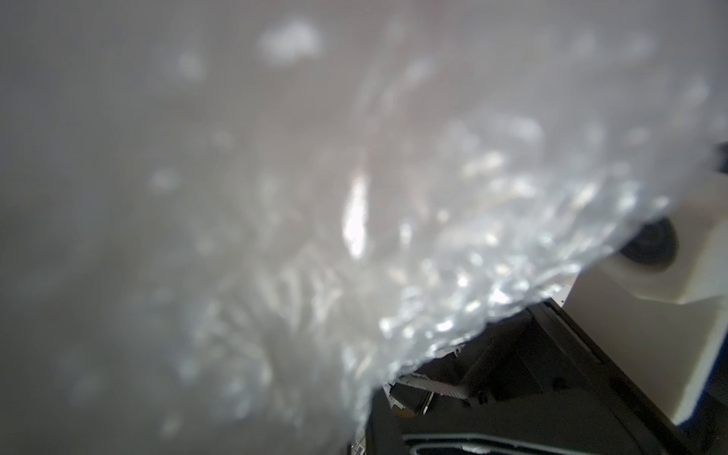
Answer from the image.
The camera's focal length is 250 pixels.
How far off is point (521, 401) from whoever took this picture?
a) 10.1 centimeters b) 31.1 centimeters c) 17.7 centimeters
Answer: a)
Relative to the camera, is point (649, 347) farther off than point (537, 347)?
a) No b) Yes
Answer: a)
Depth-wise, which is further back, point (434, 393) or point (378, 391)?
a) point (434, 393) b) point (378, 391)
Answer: a)
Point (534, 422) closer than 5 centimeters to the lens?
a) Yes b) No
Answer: b)
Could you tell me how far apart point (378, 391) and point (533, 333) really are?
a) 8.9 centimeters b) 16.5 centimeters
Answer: a)
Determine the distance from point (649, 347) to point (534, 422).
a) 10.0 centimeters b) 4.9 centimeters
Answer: b)
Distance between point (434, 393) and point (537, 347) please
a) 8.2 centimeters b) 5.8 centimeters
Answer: b)
